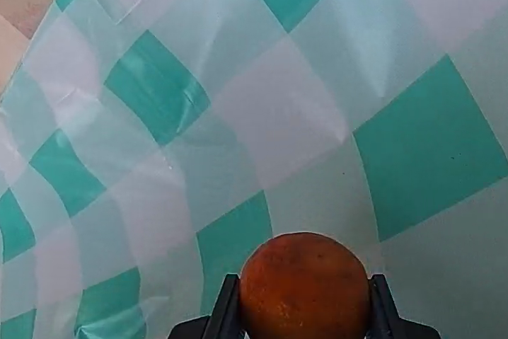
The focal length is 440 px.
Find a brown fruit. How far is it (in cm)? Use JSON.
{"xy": [303, 288], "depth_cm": 10.3}
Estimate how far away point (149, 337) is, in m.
0.24
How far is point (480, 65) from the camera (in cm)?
14.8
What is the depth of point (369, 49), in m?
0.18
